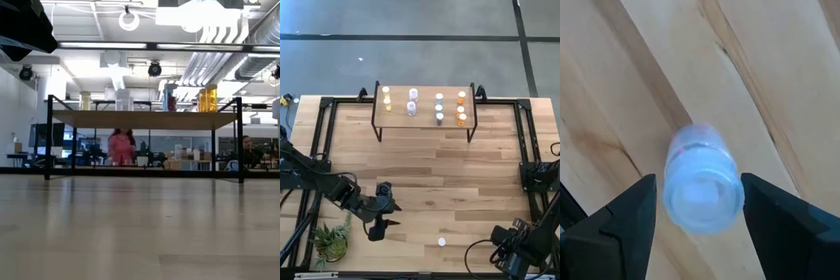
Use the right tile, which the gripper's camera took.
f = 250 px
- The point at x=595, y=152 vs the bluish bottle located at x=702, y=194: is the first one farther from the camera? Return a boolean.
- true
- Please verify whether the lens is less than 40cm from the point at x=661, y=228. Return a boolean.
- true
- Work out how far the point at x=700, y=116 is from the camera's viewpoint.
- Maybe 15cm.
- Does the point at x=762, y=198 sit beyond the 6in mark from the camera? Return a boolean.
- false
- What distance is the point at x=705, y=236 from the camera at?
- Approximately 17cm.
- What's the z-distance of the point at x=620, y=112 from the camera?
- The camera is 14cm from the point at x=620, y=112.
